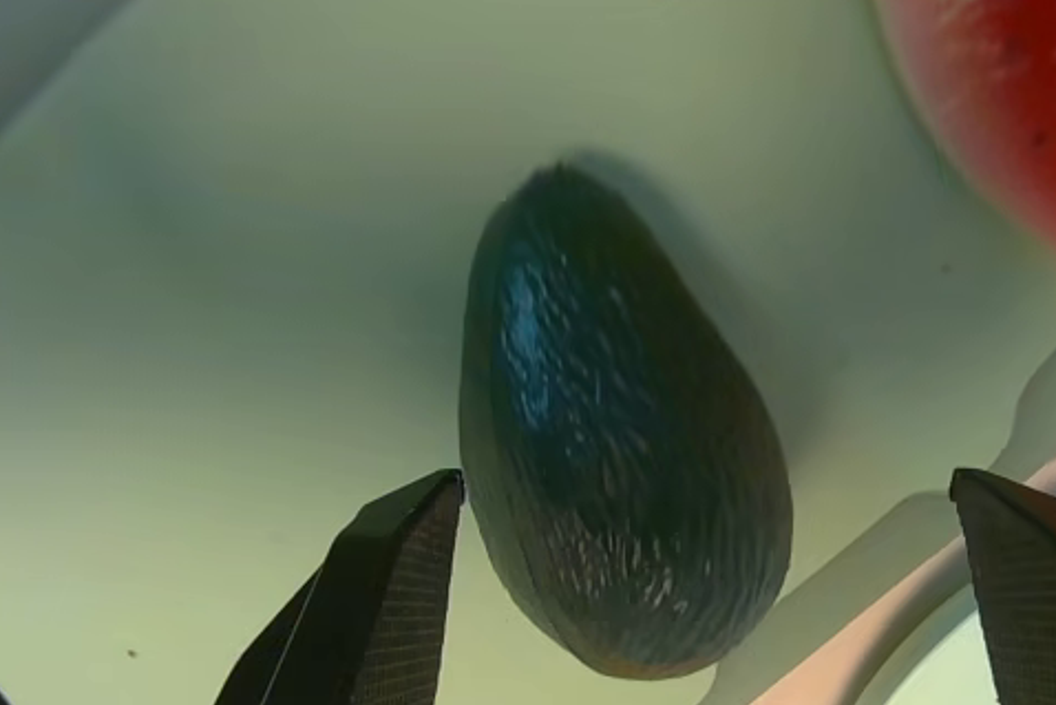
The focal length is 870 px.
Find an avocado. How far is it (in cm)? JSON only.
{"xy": [619, 443], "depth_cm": 14.4}
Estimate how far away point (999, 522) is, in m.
0.114
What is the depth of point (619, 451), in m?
0.144
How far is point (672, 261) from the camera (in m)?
0.171
